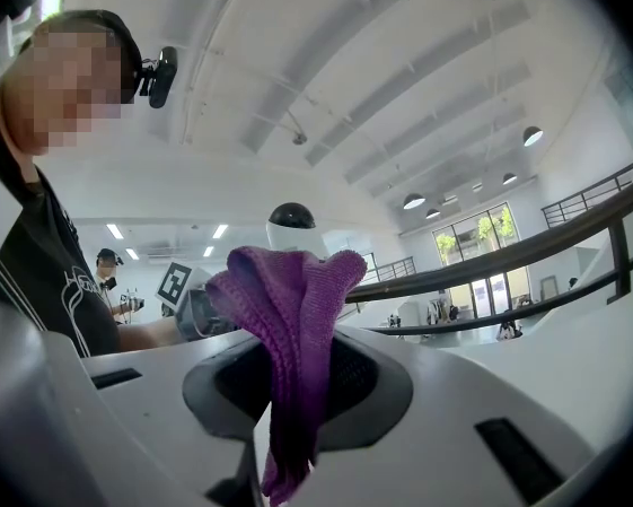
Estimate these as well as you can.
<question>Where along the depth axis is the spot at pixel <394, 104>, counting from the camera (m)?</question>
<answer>2.522</answer>
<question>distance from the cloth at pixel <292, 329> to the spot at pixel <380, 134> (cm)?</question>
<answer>454.6</answer>
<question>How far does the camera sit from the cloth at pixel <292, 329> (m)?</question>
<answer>0.084</answer>
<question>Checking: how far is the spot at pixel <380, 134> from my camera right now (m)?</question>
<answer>3.341</answer>
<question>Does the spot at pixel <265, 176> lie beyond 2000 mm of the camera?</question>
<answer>yes</answer>
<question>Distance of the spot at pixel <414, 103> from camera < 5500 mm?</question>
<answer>yes</answer>
